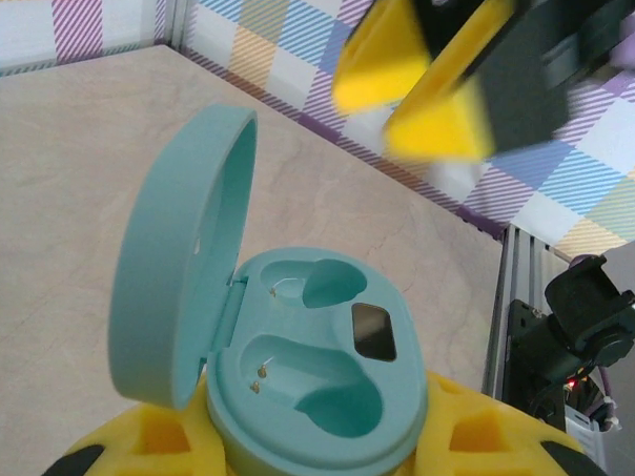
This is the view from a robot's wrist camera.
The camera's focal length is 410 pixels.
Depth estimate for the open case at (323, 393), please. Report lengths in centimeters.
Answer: ~7.4 cm
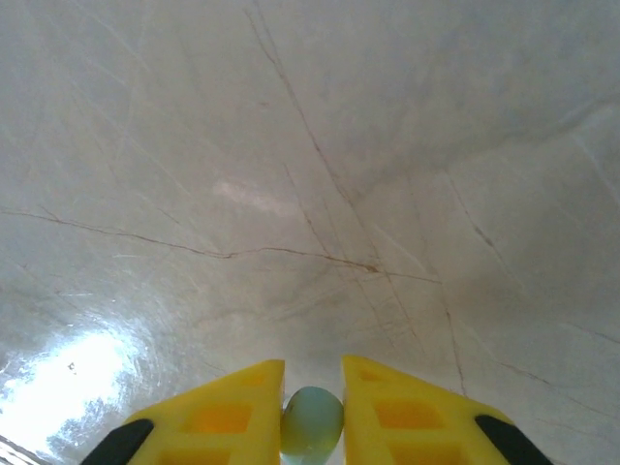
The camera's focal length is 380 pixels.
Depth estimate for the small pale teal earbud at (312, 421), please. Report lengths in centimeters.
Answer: ~8.4 cm
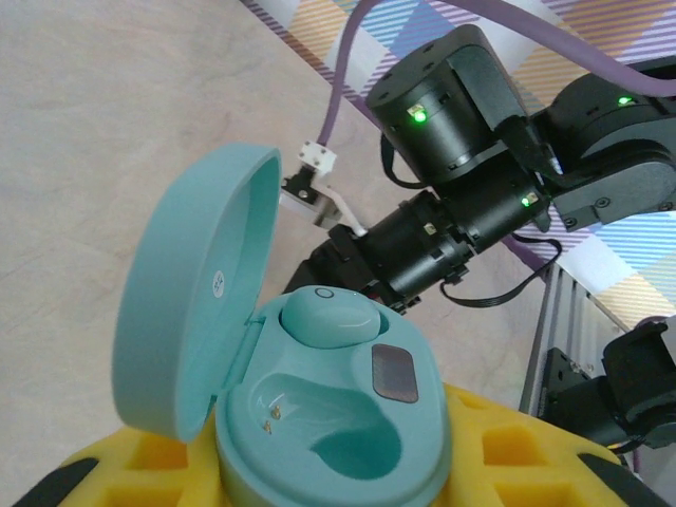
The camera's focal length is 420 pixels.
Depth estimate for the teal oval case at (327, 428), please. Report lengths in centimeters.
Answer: ~7.0 cm
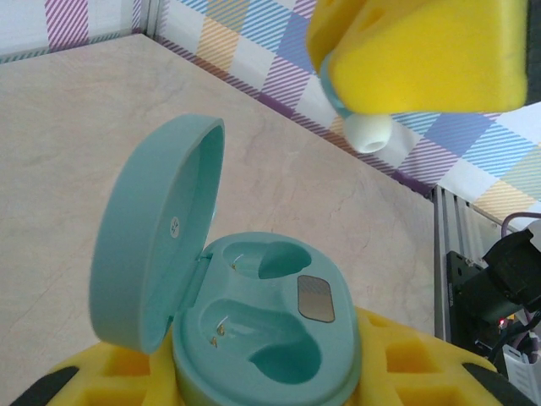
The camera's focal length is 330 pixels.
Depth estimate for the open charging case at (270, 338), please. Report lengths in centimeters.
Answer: ~7.0 cm
